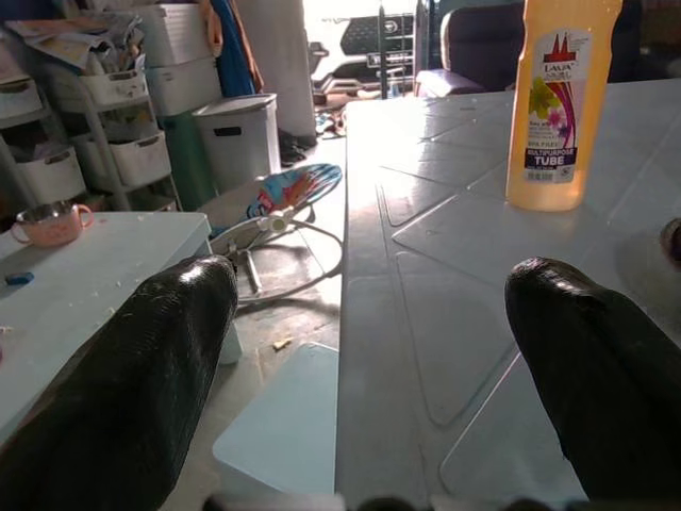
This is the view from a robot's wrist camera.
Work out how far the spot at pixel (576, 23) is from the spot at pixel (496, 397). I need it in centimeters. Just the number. 22.5
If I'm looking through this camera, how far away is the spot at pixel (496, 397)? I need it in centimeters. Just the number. 16.9
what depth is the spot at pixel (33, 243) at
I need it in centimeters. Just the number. 95.1
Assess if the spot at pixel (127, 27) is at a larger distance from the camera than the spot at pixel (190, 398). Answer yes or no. yes
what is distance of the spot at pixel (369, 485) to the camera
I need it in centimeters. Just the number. 14.0
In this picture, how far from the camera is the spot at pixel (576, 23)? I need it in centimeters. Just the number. 25.5
